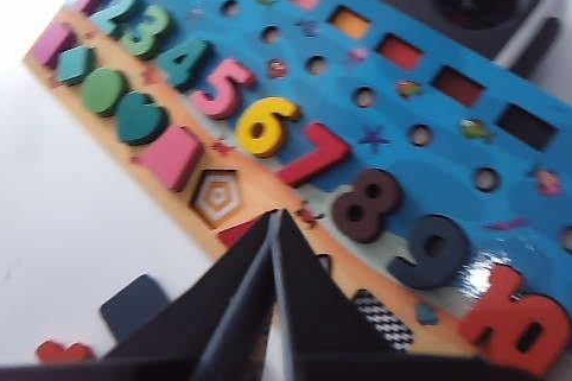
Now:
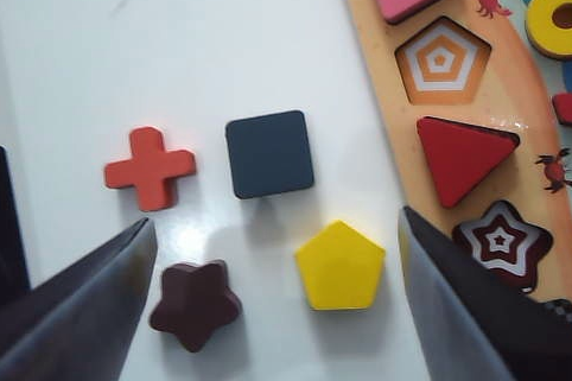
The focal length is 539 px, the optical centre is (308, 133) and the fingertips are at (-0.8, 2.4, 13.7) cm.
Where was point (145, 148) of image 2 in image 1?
[49, 354]
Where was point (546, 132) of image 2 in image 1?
[290, 197]
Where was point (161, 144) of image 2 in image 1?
[60, 347]
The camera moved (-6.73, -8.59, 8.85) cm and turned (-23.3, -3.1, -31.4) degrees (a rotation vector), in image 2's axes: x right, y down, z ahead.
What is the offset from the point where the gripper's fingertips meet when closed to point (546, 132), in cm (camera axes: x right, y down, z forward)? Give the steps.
Match in image 1: (290, 197)
Lens distortion: small
Corrected for the turn = (290, 197) rotated by (23.3, 3.1, 31.4) degrees = (347, -27)
Shift in x = 347 - 546 = -199 px
Pixels from centre = 347 - 308 = 39 px
Depth = (focal length · move right - pixels from centre · move ahead) / shift = (539 · (-6.73) - 39 · 8.85) / (-199) = (-3627.47 - 345.15) / (-199) = -3972.62 / (-199) = 20.0 cm
Right of the camera = (x - centre x) · depth / focal length = (546 - 308) · 20.0 / 539 = 8.8 cm
Down from the camera = (y - centre y) · depth / focal length = (132 - 133) · 20.0 / 539 = 0.0 cm
From the fingertips = (right, down, depth) - fingertips = (8.8, 0.0, 20.0) - (-0.8, 2.4, 13.7) = (9.6, -2.4, 6.3) cm
Between the fingers? no
